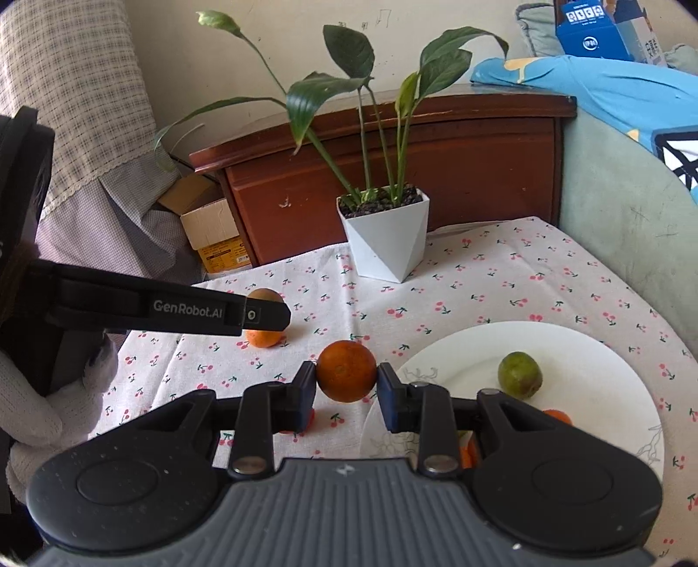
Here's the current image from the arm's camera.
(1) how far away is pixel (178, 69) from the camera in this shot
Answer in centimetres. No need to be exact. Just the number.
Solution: 58
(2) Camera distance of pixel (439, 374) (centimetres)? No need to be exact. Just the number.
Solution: 22
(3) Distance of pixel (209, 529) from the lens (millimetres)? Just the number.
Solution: 38
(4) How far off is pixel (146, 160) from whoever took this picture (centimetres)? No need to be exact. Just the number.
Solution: 49
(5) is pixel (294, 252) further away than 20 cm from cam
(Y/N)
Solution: Y
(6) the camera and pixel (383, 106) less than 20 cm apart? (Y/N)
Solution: N
